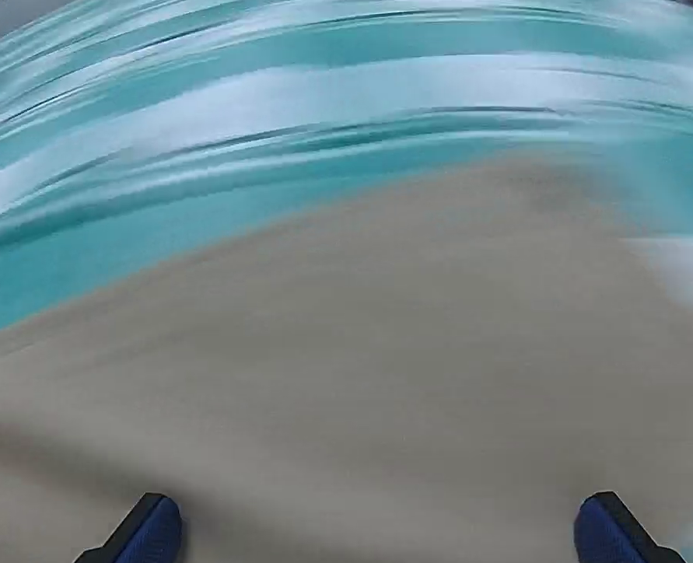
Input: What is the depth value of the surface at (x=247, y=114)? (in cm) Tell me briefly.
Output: Relative to the camera, the surface at (x=247, y=114) sits at a depth of 20.0 cm.
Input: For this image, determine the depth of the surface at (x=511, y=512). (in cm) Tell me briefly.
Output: In this image, the depth of the surface at (x=511, y=512) is roughly 8.8 cm.
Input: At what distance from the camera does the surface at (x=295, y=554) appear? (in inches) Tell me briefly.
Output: The surface at (x=295, y=554) has a depth from the camera of 3.5 in.
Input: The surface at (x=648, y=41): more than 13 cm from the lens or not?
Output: Yes
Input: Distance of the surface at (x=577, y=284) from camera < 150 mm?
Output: Yes
